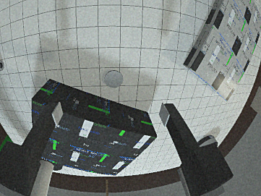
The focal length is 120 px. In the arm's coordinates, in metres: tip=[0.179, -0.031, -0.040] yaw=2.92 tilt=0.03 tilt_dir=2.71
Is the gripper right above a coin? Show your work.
Coin: pixel (113, 79)
Where the gripper would land: (109, 83)
Offset right in the picture ≈ 0.005 m
Offset up in the picture ≈ 0.006 m
Picture right, in the arm's axes = (cos(yaw), sin(yaw)) = (cos(2.92), sin(2.92)) = (-0.976, 0.220)
Picture up, in the arm's axes = (-sin(yaw), cos(yaw)) = (-0.220, -0.976)
Move = offset right * picture right + offset up * picture up = 0.005 * (-0.976, 0.220) + 0.006 * (-0.220, -0.976) = (-0.006, -0.005) m
New position = tip + move = (0.179, -0.031) + (-0.006, -0.005) = (0.173, -0.036) m
Length of the move = sqrt((-0.006)^2 + (-0.005)^2) = 0.008 m
Lined up (within 0.02 m)? 0.008 < 0.02, so yes
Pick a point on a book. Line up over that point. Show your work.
Book: pixel (226, 38)
Where the gripper would land: (109, 83)
Offset right in the picture ≈ 0.174 m
Offset up in the picture ≈ 0.085 m
Picture right, in the arm's axes = (cos(yaw), sin(yaw)) = (cos(2.92), sin(2.92)) = (-0.976, 0.220)
Picture up, in the arm's axes = (-sin(yaw), cos(yaw)) = (-0.220, -0.976)
Move = offset right * picture right + offset up * picture up = 0.174 * (-0.976, 0.220) + 0.085 * (-0.220, -0.976) = (-0.189, -0.045) m
New position = tip + move = (0.179, -0.031) + (-0.189, -0.045) = (-0.010, -0.076) m
Length of the move = sqrt((-0.189)^2 + (-0.045)^2) = 0.194 m
Lined up before moving (within 0.02 m)? 0.194 >= 0.02, so no
